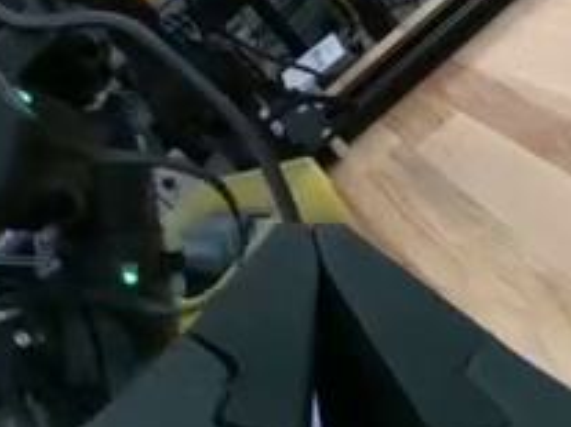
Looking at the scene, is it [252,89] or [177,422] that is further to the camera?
[252,89]

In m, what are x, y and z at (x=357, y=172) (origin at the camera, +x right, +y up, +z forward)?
(0.055, 0.034, 0.713)

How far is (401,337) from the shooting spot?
0.08 m

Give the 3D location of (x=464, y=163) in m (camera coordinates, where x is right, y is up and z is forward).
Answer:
(0.117, 0.034, 0.598)

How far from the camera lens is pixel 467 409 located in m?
0.07

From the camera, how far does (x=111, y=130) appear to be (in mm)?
388

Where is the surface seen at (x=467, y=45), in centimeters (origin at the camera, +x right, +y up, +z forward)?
(15.5, 14.5, 76.5)

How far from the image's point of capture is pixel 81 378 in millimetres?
354

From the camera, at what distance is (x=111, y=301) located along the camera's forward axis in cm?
36.5

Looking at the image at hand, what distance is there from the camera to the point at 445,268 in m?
0.52

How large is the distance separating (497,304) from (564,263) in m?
0.04

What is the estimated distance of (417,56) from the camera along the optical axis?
77.5 cm

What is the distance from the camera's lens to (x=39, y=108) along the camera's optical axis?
1.093ft

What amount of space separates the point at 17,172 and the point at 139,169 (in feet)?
0.27

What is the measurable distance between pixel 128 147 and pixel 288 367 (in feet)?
1.10

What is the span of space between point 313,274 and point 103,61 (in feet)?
1.07

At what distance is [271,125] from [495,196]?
0.29m

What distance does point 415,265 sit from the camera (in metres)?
0.54
